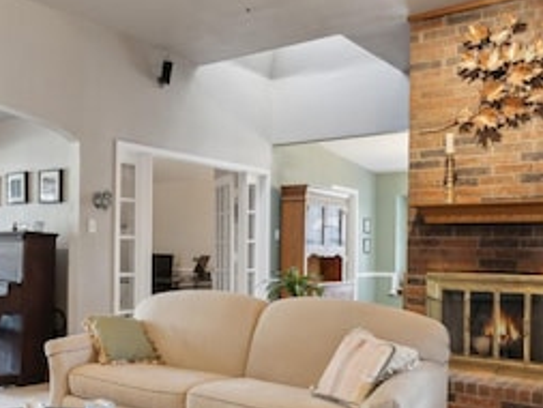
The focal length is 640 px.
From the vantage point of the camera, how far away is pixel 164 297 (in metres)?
4.04

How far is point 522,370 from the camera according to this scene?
4859 millimetres

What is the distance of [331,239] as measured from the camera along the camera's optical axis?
909cm

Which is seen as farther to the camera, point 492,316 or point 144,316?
point 492,316

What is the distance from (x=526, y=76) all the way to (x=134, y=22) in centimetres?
292

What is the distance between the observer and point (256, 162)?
7.26 m

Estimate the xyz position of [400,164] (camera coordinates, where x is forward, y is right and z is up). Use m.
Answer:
(10.58, 1.86, 0.58)

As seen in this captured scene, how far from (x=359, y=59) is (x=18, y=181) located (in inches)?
146

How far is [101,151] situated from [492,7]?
3119 millimetres

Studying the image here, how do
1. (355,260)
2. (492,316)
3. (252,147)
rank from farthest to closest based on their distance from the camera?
(355,260)
(252,147)
(492,316)

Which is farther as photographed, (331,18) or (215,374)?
(331,18)

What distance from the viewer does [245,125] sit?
7146 mm

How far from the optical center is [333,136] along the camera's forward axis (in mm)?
7184

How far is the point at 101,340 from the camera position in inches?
143

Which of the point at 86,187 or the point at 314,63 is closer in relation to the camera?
the point at 86,187

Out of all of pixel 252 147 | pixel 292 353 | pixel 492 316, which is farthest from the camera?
pixel 252 147

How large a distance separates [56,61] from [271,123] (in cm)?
317

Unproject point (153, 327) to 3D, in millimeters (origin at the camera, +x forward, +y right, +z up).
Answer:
(3914, -747, -774)

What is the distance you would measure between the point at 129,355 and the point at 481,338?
8.84 feet

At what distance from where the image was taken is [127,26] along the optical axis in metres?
5.31

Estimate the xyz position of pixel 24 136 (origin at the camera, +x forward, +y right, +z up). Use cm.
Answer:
(593, -240, 66)

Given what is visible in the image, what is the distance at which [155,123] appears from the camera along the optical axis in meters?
5.87

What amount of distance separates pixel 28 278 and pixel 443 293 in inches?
129
